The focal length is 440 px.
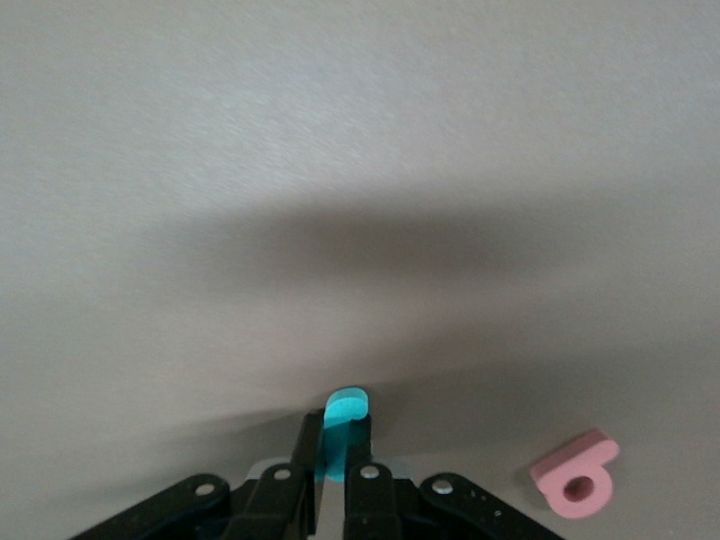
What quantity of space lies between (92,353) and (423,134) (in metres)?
0.138

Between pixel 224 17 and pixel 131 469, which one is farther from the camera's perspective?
pixel 131 469

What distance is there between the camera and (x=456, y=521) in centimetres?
9.9

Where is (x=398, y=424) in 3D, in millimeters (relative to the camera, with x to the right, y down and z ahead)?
(13, 56, 162)

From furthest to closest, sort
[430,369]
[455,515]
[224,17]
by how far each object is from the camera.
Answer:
1. [430,369]
2. [224,17]
3. [455,515]

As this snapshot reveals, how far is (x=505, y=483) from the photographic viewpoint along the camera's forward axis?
0.168 m

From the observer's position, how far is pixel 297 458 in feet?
0.423

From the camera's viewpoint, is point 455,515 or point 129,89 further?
point 129,89

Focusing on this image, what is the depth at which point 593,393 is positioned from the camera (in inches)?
6.34

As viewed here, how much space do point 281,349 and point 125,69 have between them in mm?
104

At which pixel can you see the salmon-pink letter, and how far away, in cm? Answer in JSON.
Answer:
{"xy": [576, 483], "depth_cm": 16.8}

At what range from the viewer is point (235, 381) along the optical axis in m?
0.157

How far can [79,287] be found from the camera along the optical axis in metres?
0.149

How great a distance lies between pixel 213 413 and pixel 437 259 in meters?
0.098

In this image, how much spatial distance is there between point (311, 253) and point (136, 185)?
0.061 m

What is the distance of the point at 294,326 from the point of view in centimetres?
15.3

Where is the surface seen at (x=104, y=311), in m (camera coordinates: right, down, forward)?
(-0.090, 0.013, 0.151)

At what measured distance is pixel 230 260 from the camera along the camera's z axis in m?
0.148
